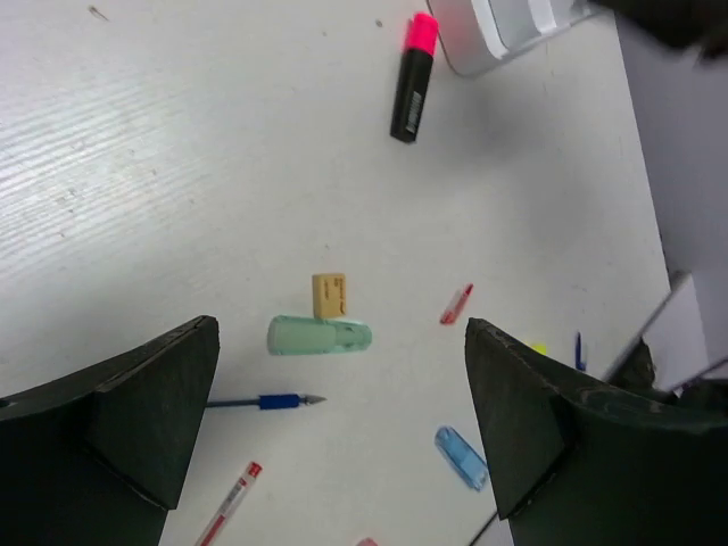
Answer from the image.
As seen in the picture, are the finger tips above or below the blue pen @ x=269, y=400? above
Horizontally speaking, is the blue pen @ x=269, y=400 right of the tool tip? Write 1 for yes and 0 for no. 0
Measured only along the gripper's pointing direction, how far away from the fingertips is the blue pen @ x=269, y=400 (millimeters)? 49
